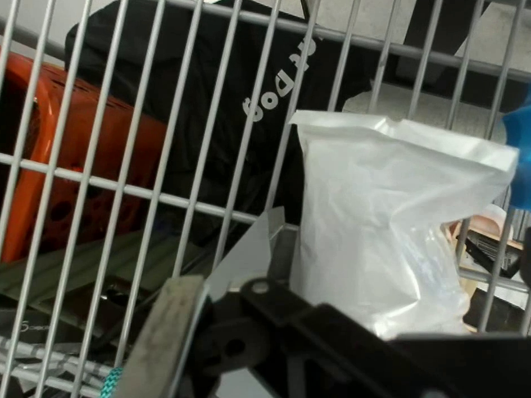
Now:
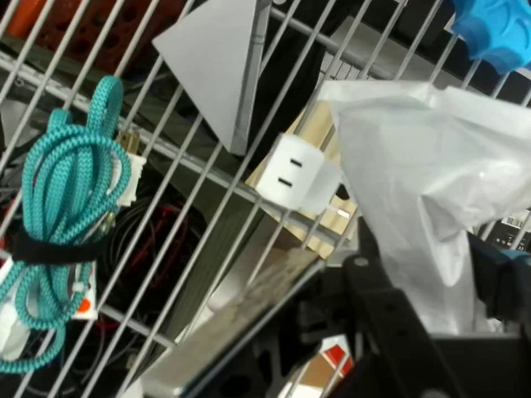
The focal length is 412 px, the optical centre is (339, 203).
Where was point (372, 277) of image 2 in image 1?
on the gripper
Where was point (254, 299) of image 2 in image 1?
on the gripper
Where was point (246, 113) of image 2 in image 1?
hidden
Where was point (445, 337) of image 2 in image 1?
on the gripper
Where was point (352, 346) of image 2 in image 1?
on the gripper
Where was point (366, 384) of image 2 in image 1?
on the gripper
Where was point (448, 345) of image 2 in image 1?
on the gripper
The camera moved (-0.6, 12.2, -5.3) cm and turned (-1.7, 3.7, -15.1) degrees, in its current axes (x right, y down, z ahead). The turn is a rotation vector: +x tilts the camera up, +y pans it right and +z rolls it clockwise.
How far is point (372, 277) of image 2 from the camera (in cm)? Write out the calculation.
Same point in image 1: it moves with the camera, so can't triangulate
Depth ~ 11.7 cm
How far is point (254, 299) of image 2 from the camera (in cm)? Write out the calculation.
Same point in image 1: it moves with the camera, so can't triangulate
Depth ~ 11.2 cm
